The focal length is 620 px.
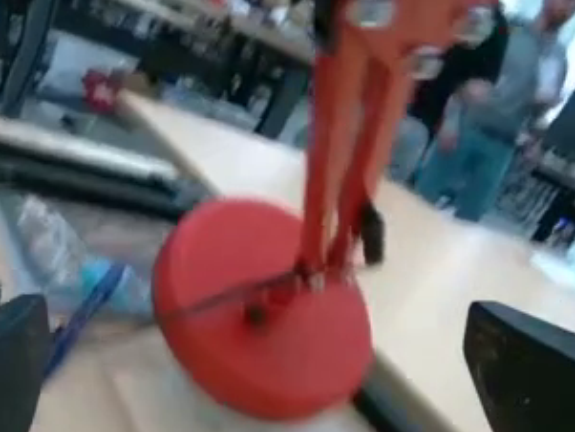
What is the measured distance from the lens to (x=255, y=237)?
1.295 ft

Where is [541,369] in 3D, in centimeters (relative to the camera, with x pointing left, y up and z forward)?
(-3.5, -2.1, 9.1)

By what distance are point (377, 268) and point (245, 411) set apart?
19.99 inches

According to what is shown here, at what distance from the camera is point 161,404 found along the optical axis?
34.9 cm

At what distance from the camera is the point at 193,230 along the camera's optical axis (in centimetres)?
37.2

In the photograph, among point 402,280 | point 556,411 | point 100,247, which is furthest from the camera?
point 402,280

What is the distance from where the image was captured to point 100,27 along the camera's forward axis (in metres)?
2.866

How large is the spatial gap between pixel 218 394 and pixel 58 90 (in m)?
3.040

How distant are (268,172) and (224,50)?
7.631 feet

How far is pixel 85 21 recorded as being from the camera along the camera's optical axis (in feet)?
9.278

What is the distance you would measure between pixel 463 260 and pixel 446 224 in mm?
281

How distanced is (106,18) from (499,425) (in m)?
3.064

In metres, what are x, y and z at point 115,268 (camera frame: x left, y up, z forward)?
(0.127, -0.039, 0.442)

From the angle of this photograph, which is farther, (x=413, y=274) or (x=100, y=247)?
(x=413, y=274)

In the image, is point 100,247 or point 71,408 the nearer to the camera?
point 71,408

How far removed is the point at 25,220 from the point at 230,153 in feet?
1.949

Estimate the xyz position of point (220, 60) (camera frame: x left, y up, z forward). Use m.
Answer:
(0.355, 0.813, 3.222)

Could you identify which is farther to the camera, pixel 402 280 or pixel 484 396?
pixel 402 280

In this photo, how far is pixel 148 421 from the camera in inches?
12.97

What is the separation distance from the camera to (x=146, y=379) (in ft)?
1.194

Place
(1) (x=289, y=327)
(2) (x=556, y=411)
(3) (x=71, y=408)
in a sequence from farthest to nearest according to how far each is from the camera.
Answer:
(1) (x=289, y=327), (3) (x=71, y=408), (2) (x=556, y=411)

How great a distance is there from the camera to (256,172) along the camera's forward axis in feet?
3.273

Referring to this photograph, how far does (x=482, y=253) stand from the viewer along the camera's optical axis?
4.210ft
